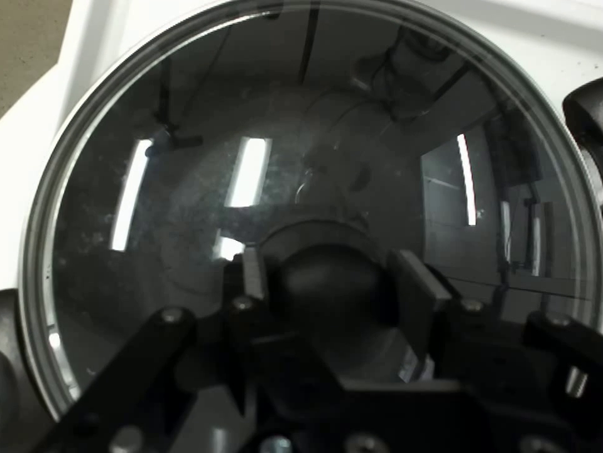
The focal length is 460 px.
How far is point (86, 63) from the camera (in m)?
0.342
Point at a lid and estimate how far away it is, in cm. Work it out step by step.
Position in the image: (341, 115)
Opposite edges: (28, 228), (568, 136)
Span in the image = √((568 - 28)² + (228 - 136)²) = 548 px
Actual span ≈ 23.5 cm
Depth = focal length · actual span / span in the image = 460 · 23.5 / 548 = 19.7 cm
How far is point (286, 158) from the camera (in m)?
0.206
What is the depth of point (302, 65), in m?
0.207
